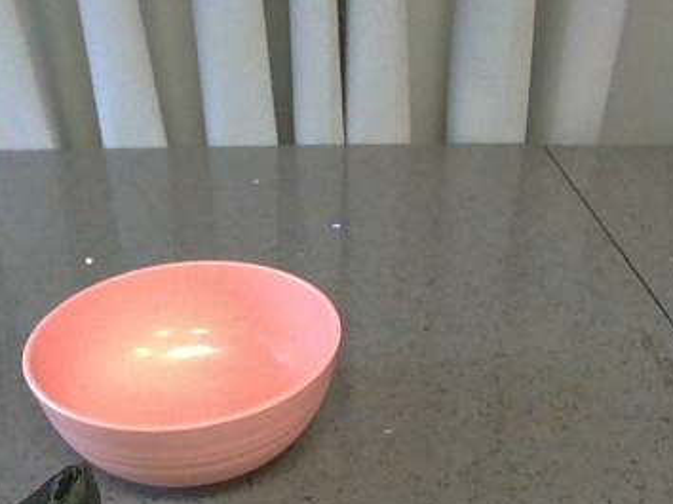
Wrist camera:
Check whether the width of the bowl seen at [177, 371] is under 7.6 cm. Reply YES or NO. NO
